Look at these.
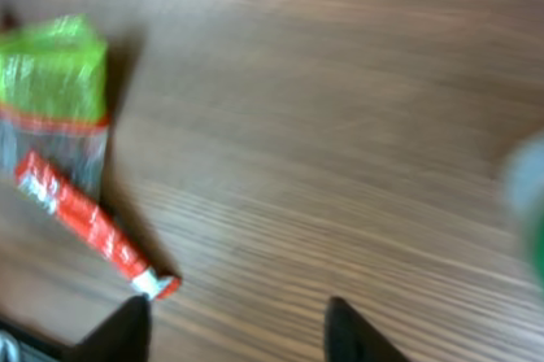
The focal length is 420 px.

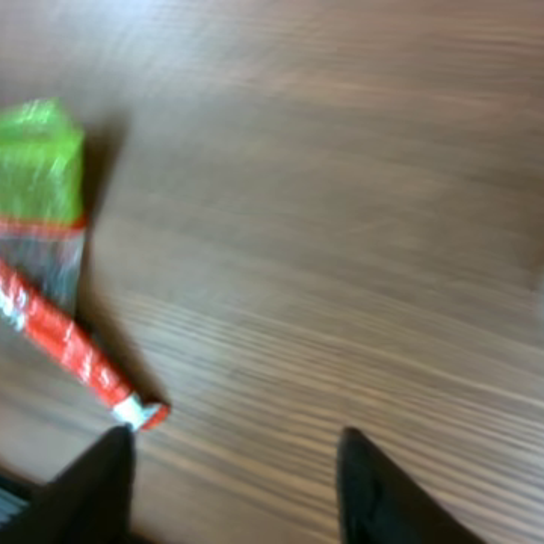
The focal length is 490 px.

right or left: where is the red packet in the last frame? left
